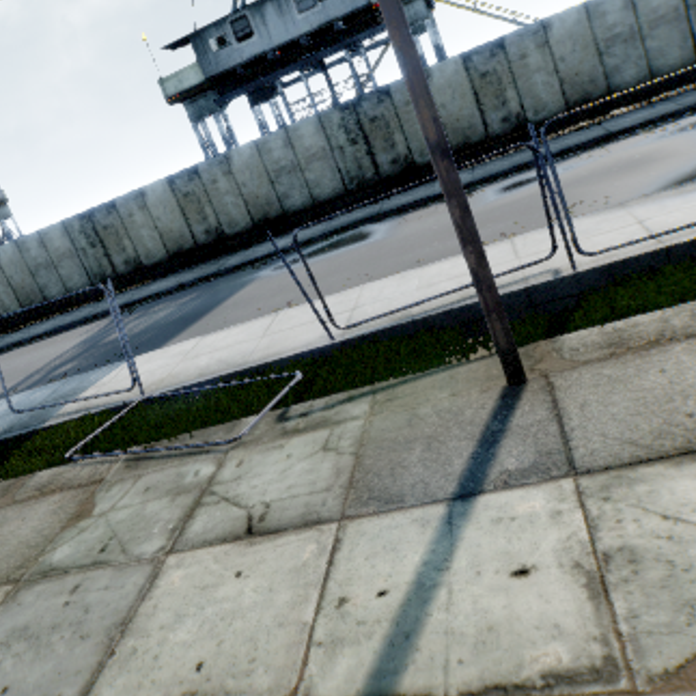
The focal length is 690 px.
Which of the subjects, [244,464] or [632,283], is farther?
[632,283]

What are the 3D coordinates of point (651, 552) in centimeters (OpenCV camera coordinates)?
(197, 134, 491)

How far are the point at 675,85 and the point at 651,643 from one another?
68.8 feet

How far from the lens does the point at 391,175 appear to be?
23.4m

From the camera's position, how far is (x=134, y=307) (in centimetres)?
2310

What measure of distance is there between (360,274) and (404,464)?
29.7 ft

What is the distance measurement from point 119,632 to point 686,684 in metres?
4.37

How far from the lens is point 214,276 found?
886 inches

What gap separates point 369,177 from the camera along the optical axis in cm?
2353

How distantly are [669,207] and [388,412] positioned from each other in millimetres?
6373

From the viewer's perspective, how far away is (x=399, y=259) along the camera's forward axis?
15605mm

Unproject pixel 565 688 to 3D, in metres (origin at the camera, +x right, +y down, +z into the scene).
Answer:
(1.20, 1.91, 4.18)

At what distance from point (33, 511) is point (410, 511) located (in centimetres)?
573

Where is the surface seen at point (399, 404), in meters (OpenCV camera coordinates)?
(0.56, 0.64, 8.31)

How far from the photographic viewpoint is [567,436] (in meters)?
6.51

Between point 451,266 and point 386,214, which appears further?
point 386,214

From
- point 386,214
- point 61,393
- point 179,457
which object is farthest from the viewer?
point 386,214

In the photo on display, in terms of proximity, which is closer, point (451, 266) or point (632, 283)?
point (632, 283)

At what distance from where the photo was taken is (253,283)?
19.3 m

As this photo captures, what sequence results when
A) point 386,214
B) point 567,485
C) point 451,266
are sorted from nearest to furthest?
point 567,485, point 451,266, point 386,214

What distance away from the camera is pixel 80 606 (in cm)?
662

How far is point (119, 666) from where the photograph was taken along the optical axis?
18.4ft

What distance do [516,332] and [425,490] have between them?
3.64 m
